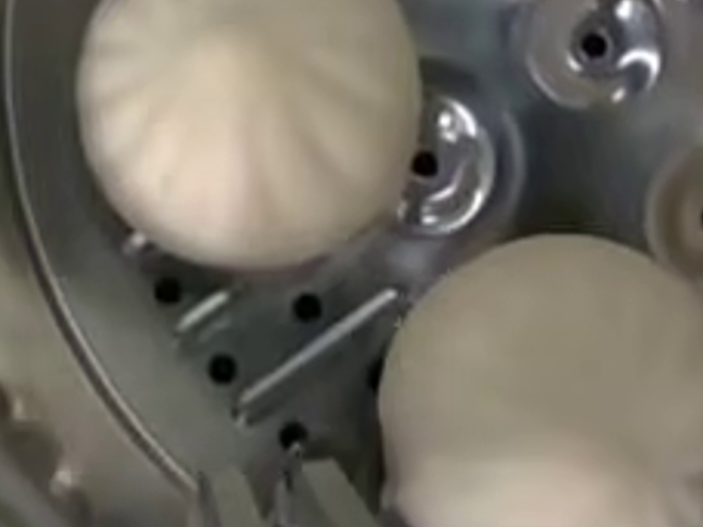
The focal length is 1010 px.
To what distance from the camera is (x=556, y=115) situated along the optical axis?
0.796 ft

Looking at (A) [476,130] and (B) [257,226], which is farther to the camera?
(A) [476,130]

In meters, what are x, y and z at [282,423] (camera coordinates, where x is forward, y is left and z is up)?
(0.249, 0.015, -0.038)

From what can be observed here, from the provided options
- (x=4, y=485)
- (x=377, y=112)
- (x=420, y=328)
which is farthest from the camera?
(x=420, y=328)

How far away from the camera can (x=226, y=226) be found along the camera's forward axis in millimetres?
213

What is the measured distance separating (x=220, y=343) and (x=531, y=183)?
0.084m

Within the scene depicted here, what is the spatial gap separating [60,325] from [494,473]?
4.05 inches

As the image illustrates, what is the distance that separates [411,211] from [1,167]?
0.093 meters

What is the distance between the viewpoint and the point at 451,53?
246 millimetres

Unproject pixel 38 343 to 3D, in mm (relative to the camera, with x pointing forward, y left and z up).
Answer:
(230, 66, -17)

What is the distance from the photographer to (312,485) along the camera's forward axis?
17.6cm

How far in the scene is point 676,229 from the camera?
239 millimetres

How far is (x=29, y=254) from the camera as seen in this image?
0.240 meters

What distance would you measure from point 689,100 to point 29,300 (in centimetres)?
16.0

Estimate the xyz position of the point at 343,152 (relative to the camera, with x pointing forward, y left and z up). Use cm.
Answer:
(21.0, 0.1, 2.3)

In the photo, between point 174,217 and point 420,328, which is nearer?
point 174,217

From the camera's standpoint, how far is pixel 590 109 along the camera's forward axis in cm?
24.2

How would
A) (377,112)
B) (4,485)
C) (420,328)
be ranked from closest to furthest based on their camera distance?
1. (4,485)
2. (377,112)
3. (420,328)

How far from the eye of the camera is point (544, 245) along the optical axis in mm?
236

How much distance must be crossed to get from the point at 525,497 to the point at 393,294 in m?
0.058

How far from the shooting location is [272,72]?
0.202 m

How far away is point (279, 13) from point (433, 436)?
9.8 centimetres

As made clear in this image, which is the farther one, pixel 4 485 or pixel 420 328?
pixel 420 328
